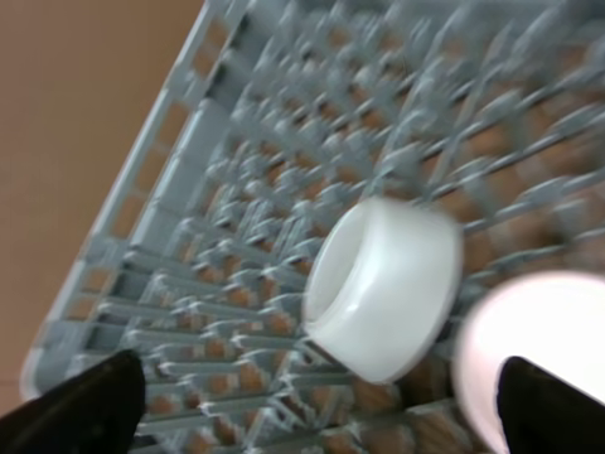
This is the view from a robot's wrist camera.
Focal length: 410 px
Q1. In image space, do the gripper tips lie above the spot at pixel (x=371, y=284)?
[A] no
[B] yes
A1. A

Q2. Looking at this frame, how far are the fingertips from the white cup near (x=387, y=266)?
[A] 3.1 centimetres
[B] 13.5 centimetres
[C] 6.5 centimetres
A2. B

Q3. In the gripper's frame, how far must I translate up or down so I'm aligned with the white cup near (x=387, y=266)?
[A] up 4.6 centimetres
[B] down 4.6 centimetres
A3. B

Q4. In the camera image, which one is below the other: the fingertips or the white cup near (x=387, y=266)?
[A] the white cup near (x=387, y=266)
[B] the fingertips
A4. B

